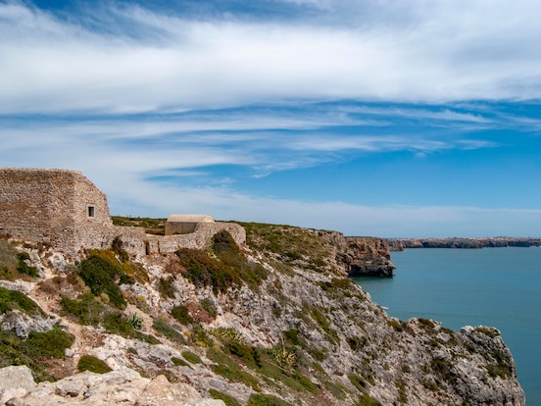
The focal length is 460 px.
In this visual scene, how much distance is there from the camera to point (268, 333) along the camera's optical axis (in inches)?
1458

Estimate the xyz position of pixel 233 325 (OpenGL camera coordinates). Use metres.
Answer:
(-2.71, -9.01, -34.02)

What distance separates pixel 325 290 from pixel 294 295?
861 centimetres

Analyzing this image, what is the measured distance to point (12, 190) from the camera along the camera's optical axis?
2483 centimetres

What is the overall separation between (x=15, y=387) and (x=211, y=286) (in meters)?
22.2

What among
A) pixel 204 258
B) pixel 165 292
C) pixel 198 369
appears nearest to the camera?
pixel 198 369

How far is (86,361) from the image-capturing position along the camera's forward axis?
55.0 feet

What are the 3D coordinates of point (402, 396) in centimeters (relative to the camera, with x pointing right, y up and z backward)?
(1241, -1824, -4359)

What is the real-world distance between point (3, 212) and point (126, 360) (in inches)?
462

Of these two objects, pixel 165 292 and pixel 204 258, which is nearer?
pixel 165 292

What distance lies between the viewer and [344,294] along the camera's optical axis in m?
55.5

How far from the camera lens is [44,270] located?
74.6 ft

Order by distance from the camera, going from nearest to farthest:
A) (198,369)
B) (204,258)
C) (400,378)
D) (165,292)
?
(198,369) < (165,292) < (204,258) < (400,378)

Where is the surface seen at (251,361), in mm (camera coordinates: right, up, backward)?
(-1219, -10094, -29405)

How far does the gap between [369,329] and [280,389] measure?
25839 mm

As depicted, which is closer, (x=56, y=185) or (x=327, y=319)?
(x=56, y=185)

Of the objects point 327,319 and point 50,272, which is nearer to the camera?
point 50,272

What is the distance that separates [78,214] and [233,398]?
13159mm

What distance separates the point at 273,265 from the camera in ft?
165

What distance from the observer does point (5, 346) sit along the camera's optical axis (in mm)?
15366

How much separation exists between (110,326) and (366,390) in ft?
88.0

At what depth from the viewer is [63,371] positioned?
15.8 metres

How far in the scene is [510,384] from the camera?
50.2 meters
